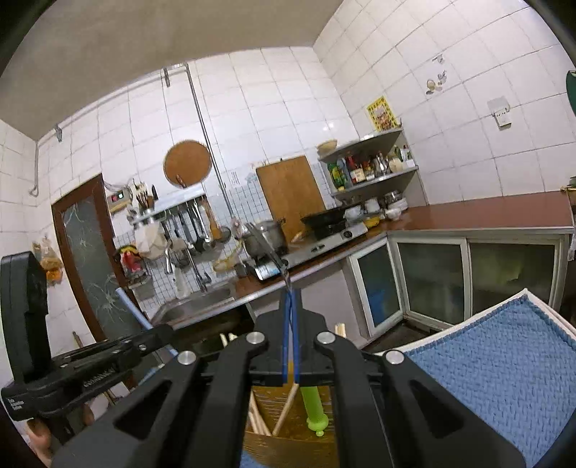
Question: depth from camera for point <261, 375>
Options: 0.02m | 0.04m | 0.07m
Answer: 0.07m

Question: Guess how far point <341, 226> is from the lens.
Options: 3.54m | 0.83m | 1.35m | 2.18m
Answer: 1.35m

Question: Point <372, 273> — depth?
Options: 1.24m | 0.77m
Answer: 1.24m

